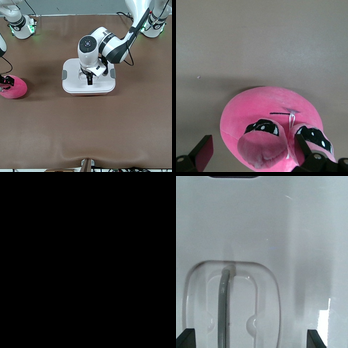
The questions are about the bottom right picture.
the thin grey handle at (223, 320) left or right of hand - Left
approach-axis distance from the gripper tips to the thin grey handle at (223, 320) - 14mm
